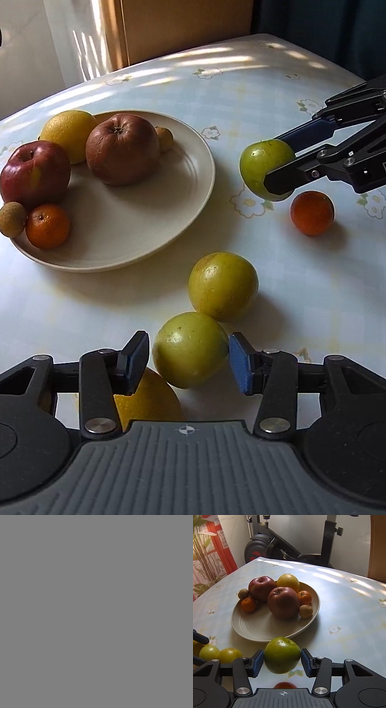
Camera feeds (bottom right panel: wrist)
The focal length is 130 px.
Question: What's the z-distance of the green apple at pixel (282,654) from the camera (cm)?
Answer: 13.3 cm

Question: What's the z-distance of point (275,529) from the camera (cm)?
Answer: 111.6 cm

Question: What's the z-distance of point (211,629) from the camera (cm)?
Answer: 30.0 cm

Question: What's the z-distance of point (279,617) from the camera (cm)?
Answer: 26.0 cm

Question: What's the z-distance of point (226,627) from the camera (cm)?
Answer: 29.6 cm

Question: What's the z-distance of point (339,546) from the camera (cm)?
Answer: 92.2 cm

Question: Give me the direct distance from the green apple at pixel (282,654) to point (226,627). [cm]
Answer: 21.9 cm

